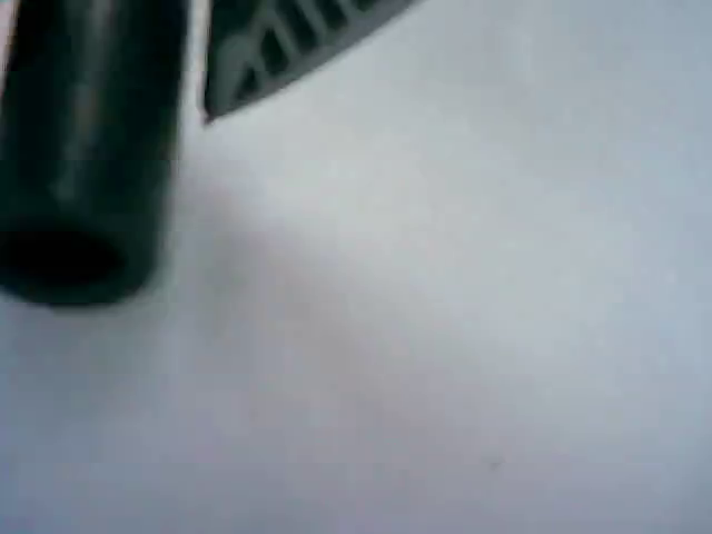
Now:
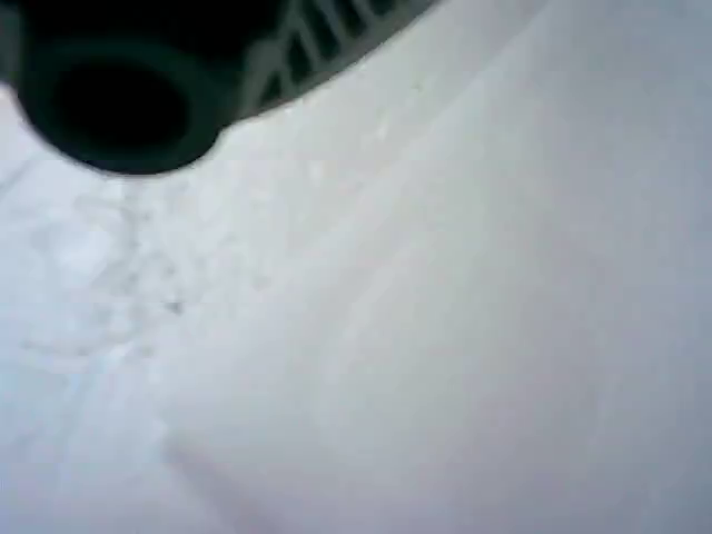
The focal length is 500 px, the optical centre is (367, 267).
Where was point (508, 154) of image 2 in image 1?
out of view
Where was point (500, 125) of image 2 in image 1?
out of view
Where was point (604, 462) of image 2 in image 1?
out of view
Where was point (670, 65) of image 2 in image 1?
out of view
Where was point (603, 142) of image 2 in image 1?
out of view
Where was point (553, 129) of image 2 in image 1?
out of view
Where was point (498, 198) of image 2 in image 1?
out of view
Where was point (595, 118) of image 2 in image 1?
out of view
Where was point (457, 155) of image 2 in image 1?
out of view
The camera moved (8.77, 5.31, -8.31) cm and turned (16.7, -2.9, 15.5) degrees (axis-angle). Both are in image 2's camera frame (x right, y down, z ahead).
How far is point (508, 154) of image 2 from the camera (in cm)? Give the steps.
Match in image 1: out of view, so can't triangulate
Estimated depth ≈ 21.9 cm
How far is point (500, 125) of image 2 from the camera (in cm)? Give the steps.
Match in image 1: out of view, so can't triangulate
Estimated depth ≈ 21.6 cm
